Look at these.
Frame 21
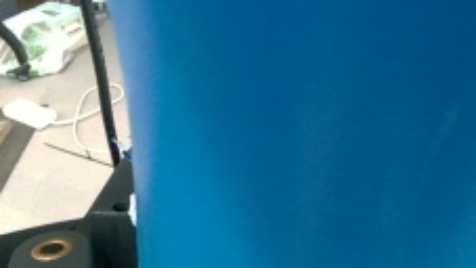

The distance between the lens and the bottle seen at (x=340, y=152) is 0.04 meters.
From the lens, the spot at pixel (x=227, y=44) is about 0.04 meters away.
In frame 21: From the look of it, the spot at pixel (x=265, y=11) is 0.04 meters from the camera.
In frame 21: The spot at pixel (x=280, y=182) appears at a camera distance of 0.05 meters.
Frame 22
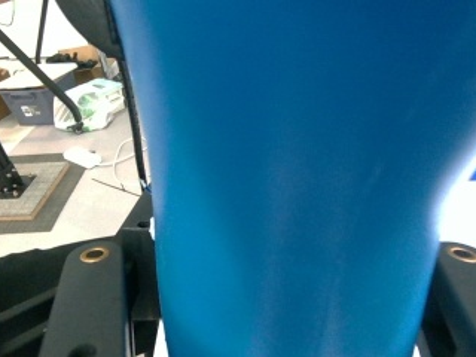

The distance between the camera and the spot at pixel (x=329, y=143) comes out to 0.04 meters.
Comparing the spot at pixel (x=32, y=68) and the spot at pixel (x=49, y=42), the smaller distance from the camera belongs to the spot at pixel (x=32, y=68).
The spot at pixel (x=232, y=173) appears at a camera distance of 0.05 meters.
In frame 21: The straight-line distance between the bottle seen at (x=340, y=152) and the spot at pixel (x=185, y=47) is 0.02 meters.
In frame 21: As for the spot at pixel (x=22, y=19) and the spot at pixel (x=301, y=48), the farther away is the spot at pixel (x=22, y=19).
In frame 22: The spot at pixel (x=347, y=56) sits 0.04 meters from the camera.
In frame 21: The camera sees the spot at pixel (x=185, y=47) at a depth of 0.04 meters.
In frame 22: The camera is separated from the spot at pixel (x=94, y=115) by 2.05 meters.
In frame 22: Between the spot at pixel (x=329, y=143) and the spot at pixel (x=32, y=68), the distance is 2.26 meters.
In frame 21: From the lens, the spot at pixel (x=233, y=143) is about 0.05 meters away.
